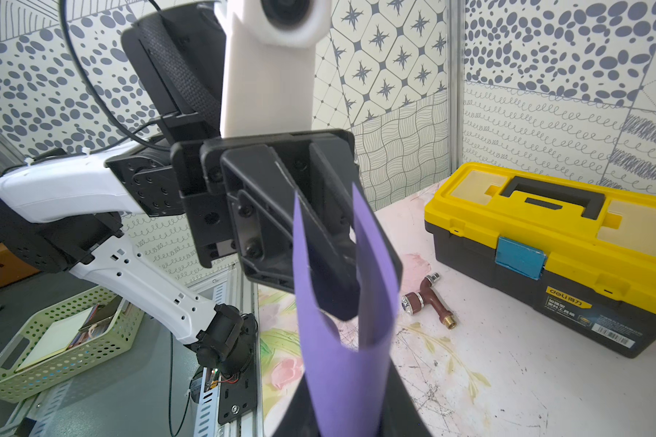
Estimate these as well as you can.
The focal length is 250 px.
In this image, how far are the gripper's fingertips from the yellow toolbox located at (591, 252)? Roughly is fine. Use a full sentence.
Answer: Distance from the claw tips to the yellow toolbox is estimated at 40 cm.
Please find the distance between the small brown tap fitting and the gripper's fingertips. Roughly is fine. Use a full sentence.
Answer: From the end effector fingertips to the small brown tap fitting it is 44 cm.
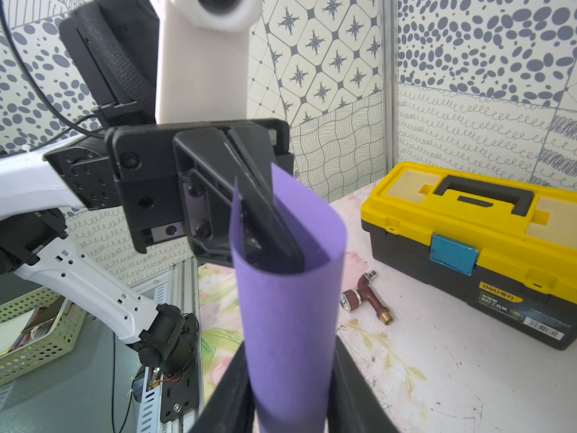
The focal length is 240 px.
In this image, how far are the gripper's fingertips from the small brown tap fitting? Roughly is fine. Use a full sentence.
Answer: Distance from the claw tips to the small brown tap fitting is estimated at 44 cm.
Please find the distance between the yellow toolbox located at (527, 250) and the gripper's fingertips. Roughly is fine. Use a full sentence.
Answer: From the end effector fingertips to the yellow toolbox it is 40 cm.
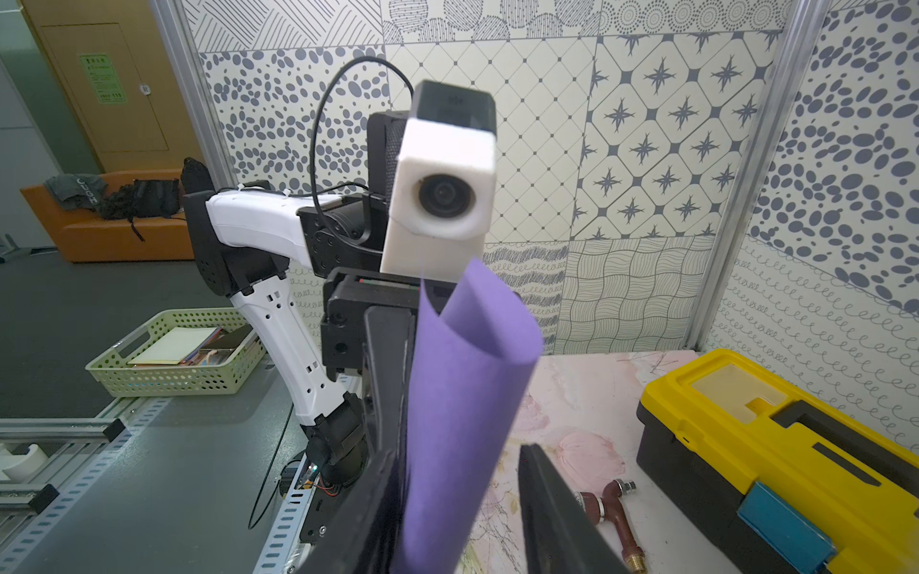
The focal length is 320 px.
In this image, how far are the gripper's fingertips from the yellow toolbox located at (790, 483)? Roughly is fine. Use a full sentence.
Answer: Distance from the claw tips to the yellow toolbox is estimated at 45 cm.
